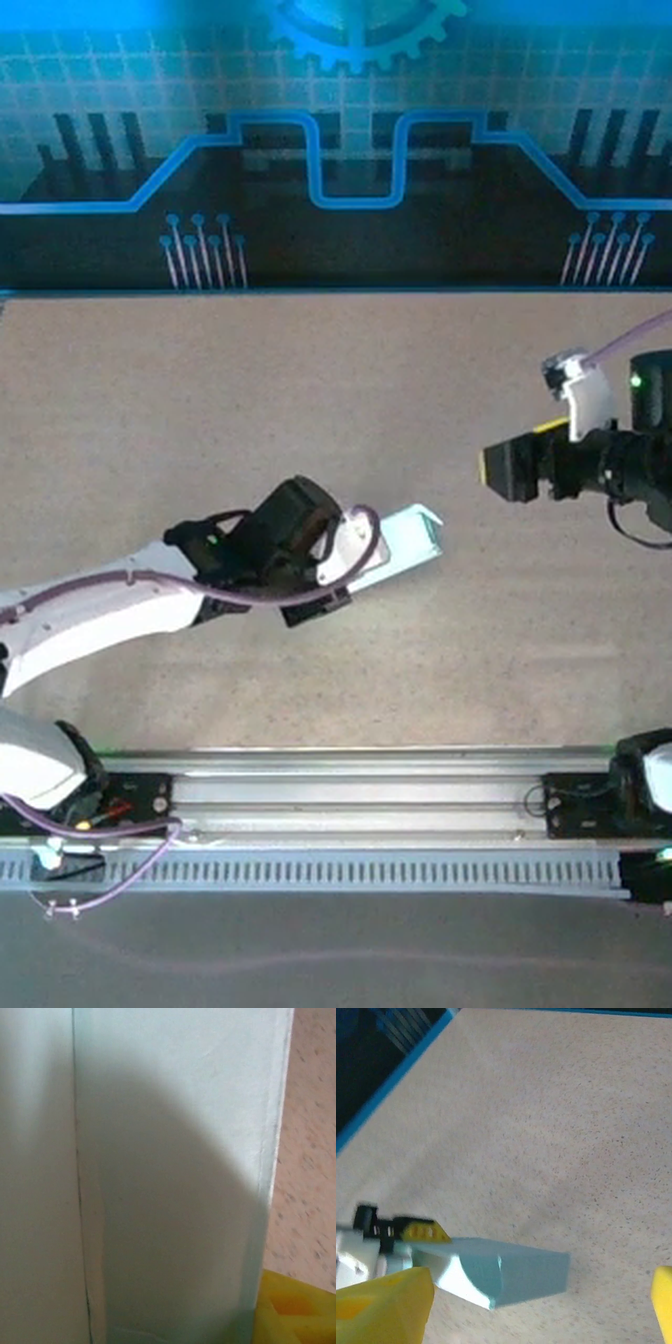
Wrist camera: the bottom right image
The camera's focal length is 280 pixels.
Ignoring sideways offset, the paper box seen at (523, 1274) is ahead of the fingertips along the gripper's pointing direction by 10.5 cm.
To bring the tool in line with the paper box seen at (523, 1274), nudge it left.
